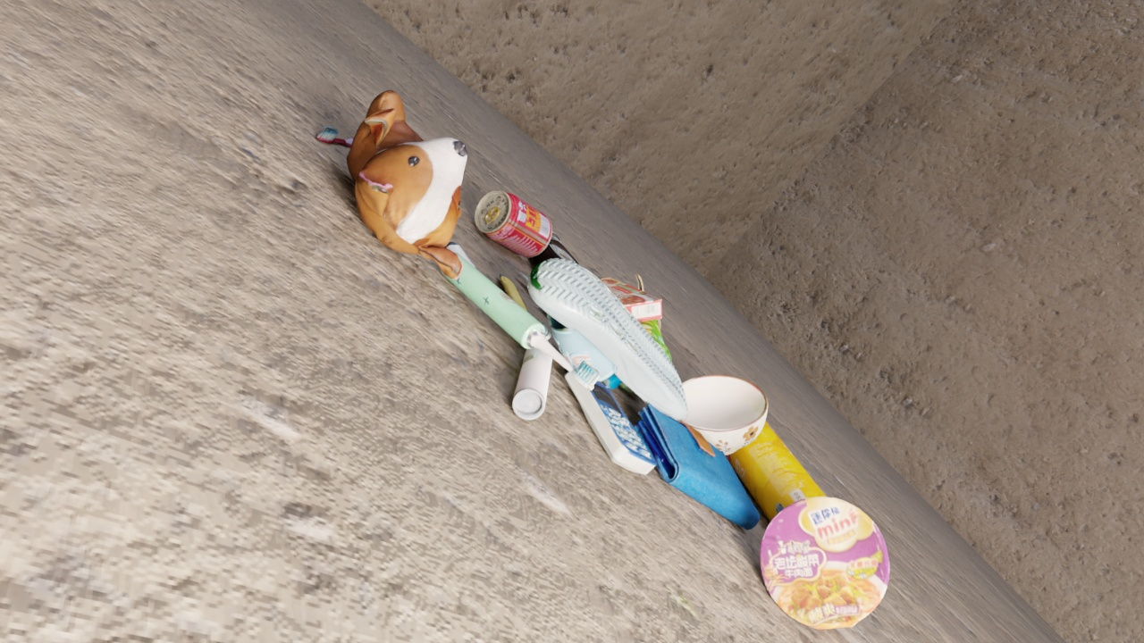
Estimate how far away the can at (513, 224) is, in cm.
109.8
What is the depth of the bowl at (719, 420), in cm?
96.8
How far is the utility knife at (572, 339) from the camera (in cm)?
95.7
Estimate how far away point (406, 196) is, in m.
0.71
